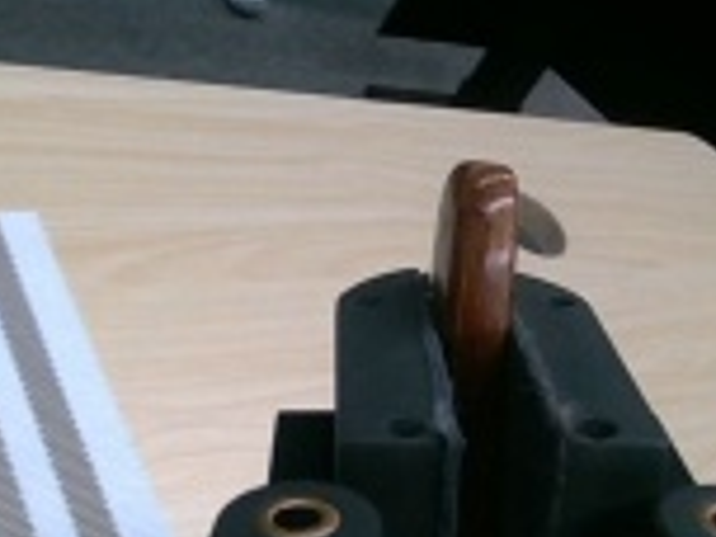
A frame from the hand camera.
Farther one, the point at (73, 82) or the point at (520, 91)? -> the point at (520, 91)
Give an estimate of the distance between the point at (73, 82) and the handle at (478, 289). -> Roughly 14.0 in.
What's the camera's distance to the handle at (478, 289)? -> Roughly 3.7 in.
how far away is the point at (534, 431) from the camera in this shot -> Depth: 3.3 in.
